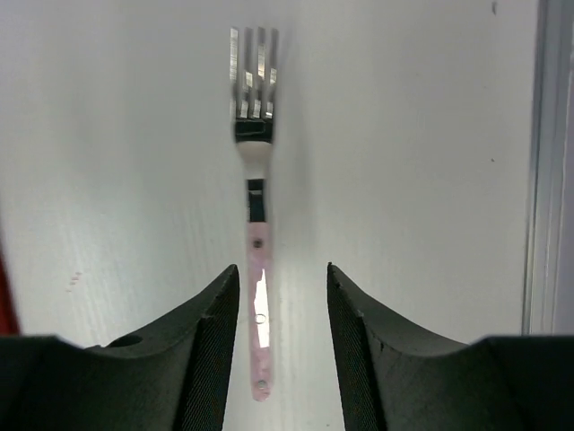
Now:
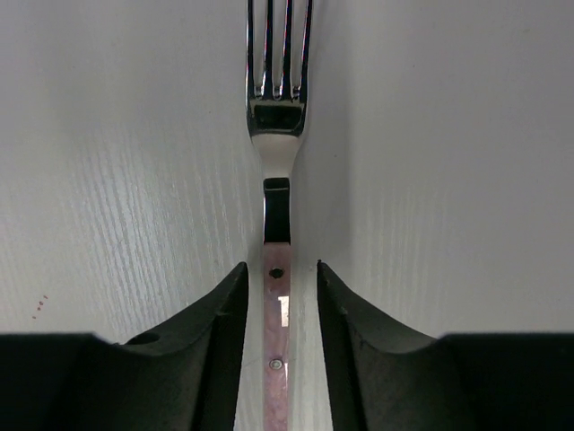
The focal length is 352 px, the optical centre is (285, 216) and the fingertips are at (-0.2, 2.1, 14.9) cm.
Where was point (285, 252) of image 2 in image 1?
[263, 228]
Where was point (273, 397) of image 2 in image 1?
[258, 348]
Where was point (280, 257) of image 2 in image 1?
[260, 232]
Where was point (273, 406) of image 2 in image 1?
[258, 356]
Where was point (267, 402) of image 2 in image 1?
[253, 353]
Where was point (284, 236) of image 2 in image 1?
[263, 220]
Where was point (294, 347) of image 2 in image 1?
[274, 307]
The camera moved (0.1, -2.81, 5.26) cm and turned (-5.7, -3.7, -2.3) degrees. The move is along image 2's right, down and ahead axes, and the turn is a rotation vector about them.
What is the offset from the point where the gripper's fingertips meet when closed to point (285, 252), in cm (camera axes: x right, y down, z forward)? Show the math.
In image 1: (263, 228)
Lens distortion: small
With the camera's turn undone = (263, 228) rotated by (5.7, 3.7, 2.3) degrees = (286, 193)
Shift in y = 193 − 252 = -59 px
Pixels from centre = 193 − 216 = -23 px
Depth = (focal length × move down − pixels from centre × move ahead) / shift = (352 × (-2.81) − (-23) × 5.26) / (-59) = (-989.12 − (-120.98)) / (-59) = -868.14 / (-59) = 14.7 cm
Right of the camera = (x − centre x) × depth / focal length = (285 − 285) × 14.7 / 352 = 0.0 cm
Down from the camera = (y − centre y) × depth / focal length = (252 − 216) × 14.7 / 352 = 1.5 cm
Offset = (right, down, depth) − fingertips = (0.0, 1.5, 14.7) − (-0.2, 2.1, 14.9) = (0.2, -0.6, -0.2) cm
Between the fingers? yes
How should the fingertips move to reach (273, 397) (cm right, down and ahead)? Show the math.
In image 1: (258, 348)
Lens distortion: small
With the camera's turn undone = (258, 348) rotated by (5.7, 3.7, 2.3) degrees = (277, 308)
Shift in y = 308 − 397 = -89 px
Pixels from centre = 308 − 216 = 92 px
Depth = (focal length × move down − pixels from centre × move ahead) / shift = (352 × (-2.81) − 92 × 5.26) / (-89) = (-989.12 − 483.92) / (-89) = -1473.04 / (-89) = 16.6 cm
Right of the camera = (x − centre x) × depth / focal length = (273 − 285) × 16.6 / 352 = -0.6 cm
Down from the camera = (y − centre y) × depth / focal length = (397 − 216) × 16.6 / 352 = 8.5 cm
Offset = (right, down, depth) − fingertips = (-0.6, 8.5, 16.6) − (-0.2, 2.1, 14.9) = (-0.4, 6.4, 1.7) cm
Between the fingers? no
